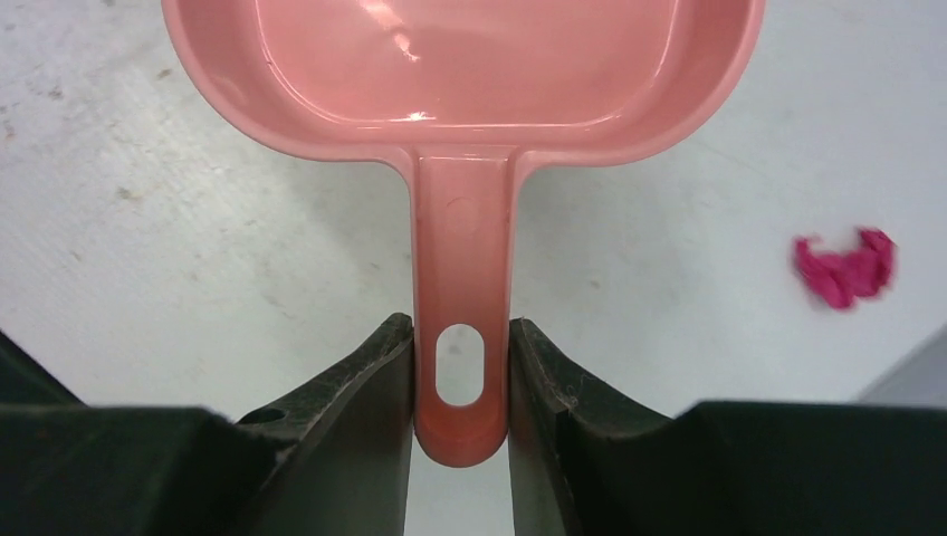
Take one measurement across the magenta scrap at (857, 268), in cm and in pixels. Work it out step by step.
True size ≈ 6.5 cm
Edge pixels: (800, 277), (894, 263)
Size in the image = √((894 − 800)² + (277 − 263)²) = 95 px
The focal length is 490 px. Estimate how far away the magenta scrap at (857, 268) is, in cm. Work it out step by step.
Distance from the camera = focal length × true size / size in the image = 490 × 6.5 / 95 = 33.5 cm
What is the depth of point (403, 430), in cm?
12.3
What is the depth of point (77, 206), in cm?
25.0
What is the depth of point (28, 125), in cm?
23.9
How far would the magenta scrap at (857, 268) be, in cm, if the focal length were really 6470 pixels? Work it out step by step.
Distance from the camera = focal length × true size / size in the image = 6470 × 6.5 / 95 = 442.7 cm
